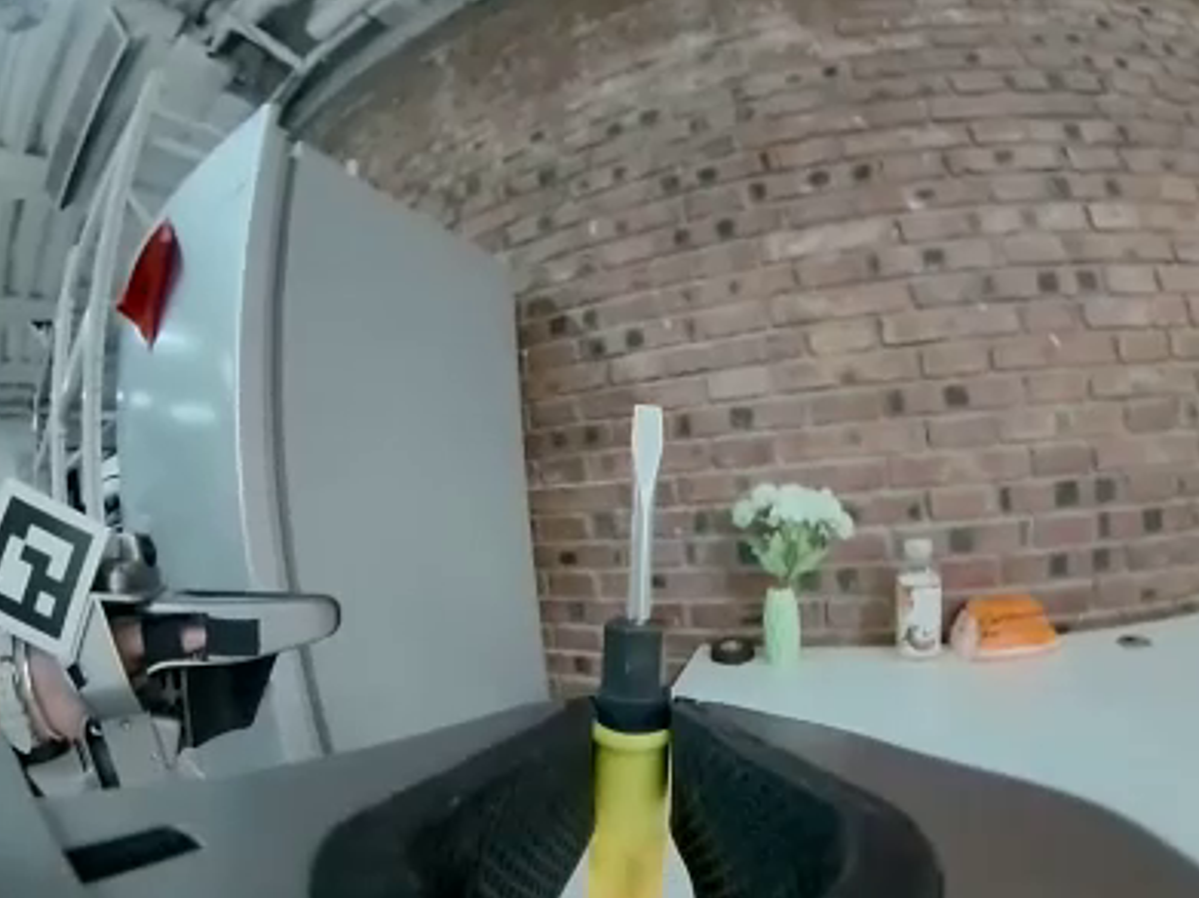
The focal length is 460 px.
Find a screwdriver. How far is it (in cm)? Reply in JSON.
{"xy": [633, 712], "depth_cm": 10.3}
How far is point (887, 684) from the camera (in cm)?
57.8
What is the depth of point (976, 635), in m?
0.591
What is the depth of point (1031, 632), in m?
0.551
